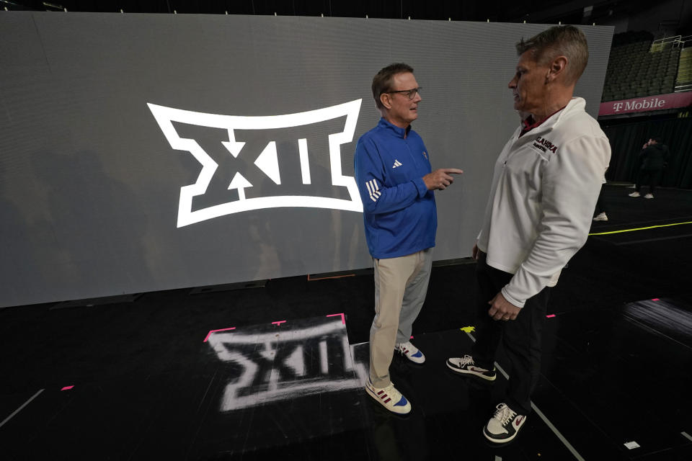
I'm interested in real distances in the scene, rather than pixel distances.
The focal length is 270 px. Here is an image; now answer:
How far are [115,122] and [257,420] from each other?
2789mm

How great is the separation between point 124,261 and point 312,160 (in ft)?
7.28

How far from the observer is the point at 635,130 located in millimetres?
8695

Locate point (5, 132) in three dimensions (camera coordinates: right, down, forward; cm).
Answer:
(-301, -87, 237)

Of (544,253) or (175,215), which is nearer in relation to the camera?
(544,253)

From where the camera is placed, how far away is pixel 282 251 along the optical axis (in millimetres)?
2994

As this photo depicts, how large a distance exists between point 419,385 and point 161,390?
156 centimetres

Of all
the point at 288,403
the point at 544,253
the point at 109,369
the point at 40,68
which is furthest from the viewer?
the point at 40,68

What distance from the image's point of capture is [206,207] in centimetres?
276

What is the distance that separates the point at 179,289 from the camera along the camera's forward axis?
9.70 ft

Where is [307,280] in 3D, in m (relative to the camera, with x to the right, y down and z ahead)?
(-0.44, 0.57, 3.04)

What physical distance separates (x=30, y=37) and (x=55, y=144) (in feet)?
2.76

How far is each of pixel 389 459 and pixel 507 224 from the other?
1.16m

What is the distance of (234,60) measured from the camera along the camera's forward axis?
246 cm

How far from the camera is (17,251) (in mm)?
2631

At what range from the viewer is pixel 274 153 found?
2.69 meters

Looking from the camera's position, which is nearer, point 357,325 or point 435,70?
point 357,325

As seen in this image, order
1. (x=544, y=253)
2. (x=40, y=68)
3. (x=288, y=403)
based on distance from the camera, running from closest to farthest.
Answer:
(x=544, y=253) → (x=288, y=403) → (x=40, y=68)

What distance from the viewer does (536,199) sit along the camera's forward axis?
1.03 m

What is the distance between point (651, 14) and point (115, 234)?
1698 cm

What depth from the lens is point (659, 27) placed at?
9508 mm

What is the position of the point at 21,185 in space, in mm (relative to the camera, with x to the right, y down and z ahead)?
(-3013, -418, 2492)
